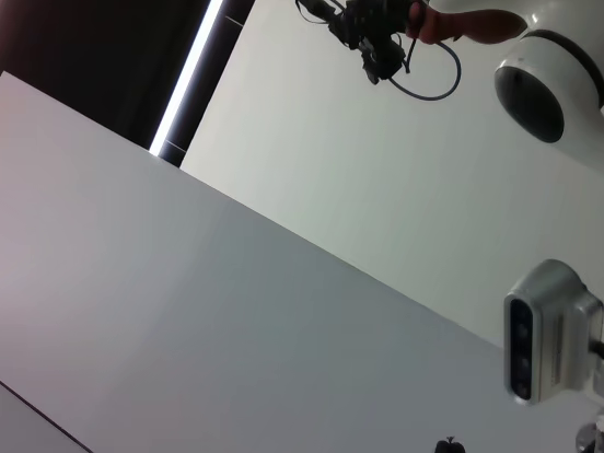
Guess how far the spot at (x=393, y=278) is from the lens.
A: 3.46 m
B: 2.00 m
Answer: B
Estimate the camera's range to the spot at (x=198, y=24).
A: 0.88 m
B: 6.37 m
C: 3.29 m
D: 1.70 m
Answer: C
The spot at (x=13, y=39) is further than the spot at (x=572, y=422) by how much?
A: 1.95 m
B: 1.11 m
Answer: A
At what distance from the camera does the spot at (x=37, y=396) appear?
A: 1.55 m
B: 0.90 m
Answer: B
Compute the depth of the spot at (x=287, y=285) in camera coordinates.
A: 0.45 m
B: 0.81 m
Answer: B
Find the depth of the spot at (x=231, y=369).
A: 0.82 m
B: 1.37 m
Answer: A
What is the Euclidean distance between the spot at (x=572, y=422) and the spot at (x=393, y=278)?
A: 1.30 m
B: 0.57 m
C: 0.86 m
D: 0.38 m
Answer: A
